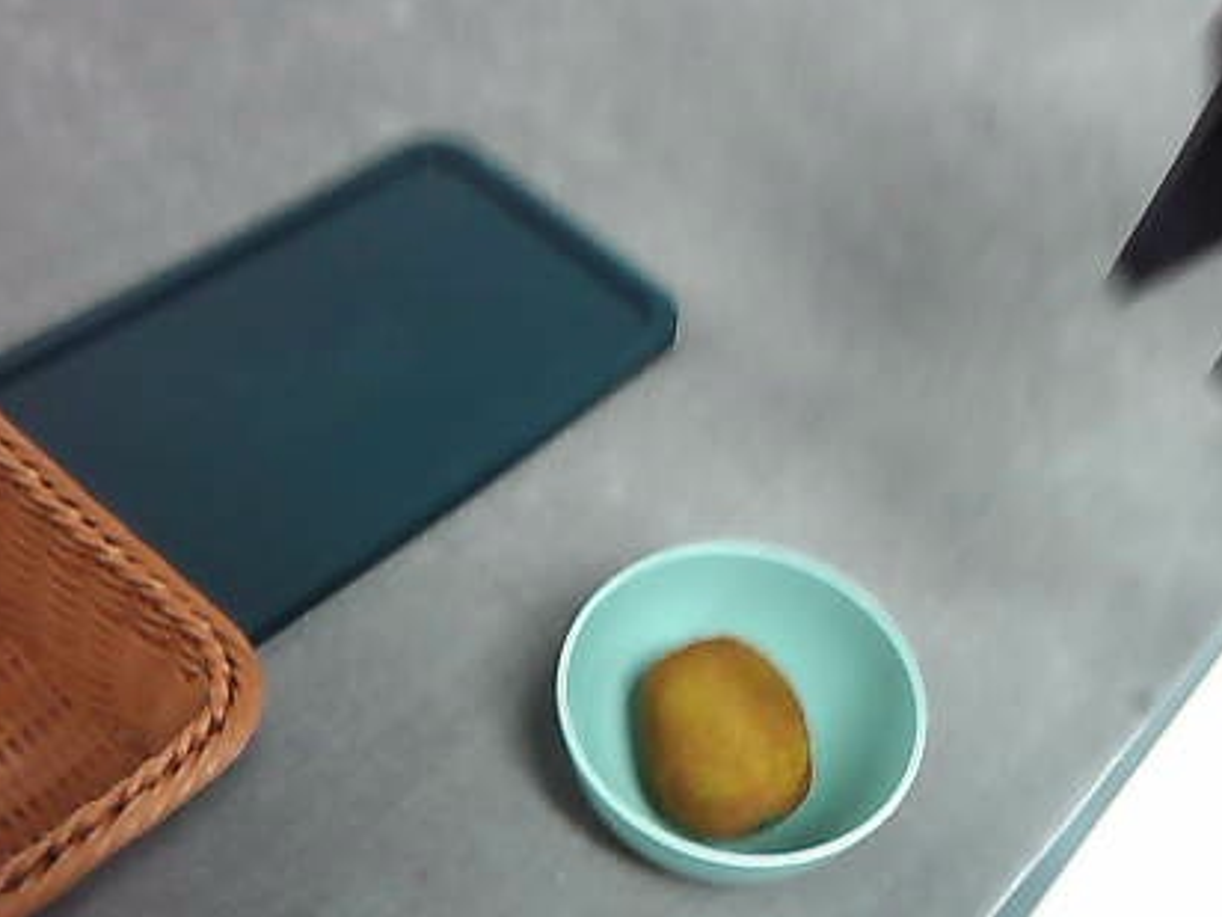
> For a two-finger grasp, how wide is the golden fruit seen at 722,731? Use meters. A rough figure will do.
0.06 m
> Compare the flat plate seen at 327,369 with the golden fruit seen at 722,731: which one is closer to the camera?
The golden fruit
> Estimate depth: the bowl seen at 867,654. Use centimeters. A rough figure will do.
47 cm
